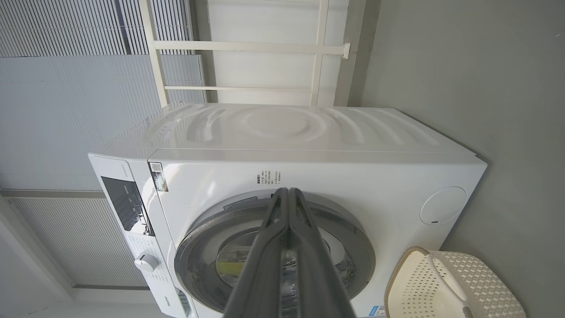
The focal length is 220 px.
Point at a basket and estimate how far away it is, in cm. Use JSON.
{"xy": [434, 293], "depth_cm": 52.8}
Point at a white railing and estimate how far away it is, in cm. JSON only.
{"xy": [316, 49], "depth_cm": 94.4}
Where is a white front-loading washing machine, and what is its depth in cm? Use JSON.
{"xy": [193, 170], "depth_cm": 38.3}
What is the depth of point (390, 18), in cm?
76.7
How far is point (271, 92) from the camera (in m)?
1.076
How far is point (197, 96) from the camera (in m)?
1.055
